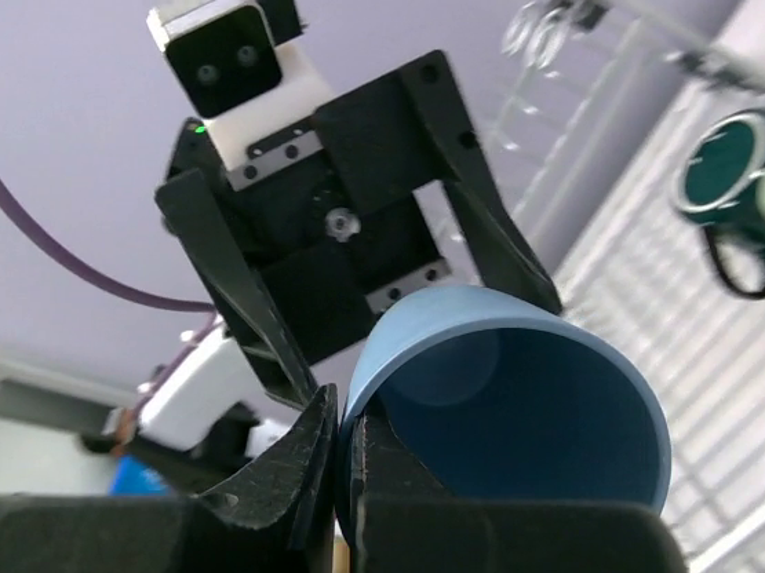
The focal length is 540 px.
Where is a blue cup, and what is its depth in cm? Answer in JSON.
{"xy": [516, 405], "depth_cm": 18.2}
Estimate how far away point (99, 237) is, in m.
0.702
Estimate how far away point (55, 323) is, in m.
0.783
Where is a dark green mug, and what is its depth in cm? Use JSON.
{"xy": [718, 179], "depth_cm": 35.8}
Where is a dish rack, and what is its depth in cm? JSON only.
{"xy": [718, 354], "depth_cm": 46.8}
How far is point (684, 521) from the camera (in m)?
0.450
